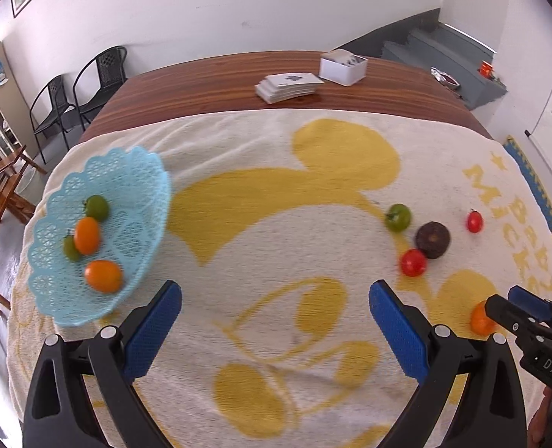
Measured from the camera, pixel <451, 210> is 241 millimeters away.
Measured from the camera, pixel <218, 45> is 1365 millimeters away.
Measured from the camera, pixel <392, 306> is 85 millimeters away.
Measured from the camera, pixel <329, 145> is 297 millimeters away.
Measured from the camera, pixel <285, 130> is 312 millimeters away.
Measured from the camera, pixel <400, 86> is 435 millimeters away.
